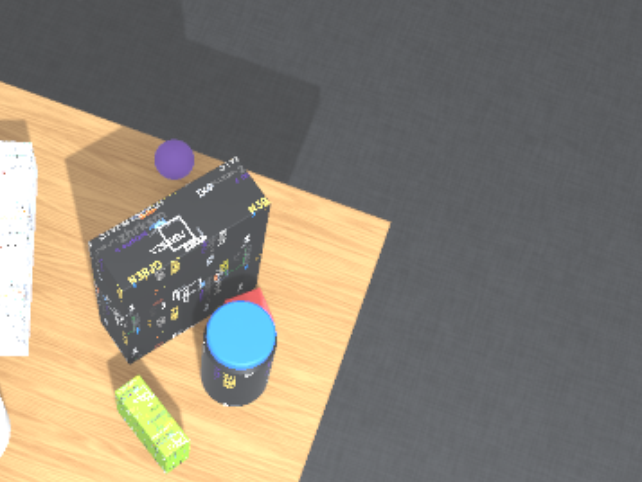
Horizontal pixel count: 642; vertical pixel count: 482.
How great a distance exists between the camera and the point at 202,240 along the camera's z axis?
1.145 metres

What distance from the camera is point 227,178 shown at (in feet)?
3.842

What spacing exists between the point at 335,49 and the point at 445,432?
2.262 feet

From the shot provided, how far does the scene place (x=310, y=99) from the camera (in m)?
2.185

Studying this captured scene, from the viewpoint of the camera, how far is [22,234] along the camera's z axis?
1284 mm

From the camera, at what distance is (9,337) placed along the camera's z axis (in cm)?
124.9

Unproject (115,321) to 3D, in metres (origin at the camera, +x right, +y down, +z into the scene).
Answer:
(-0.197, 0.077, 1.236)

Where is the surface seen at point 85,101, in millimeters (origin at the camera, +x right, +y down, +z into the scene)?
(-388, -229, 2138)

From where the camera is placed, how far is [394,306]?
205.7cm

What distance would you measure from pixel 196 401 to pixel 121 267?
0.234 metres

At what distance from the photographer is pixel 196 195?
1161 mm

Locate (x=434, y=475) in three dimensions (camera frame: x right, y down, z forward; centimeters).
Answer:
(17.3, 35.8, 195.6)

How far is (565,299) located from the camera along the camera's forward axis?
209.4 cm

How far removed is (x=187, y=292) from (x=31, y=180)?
0.736 ft

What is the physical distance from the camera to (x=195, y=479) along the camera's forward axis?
1.276 m
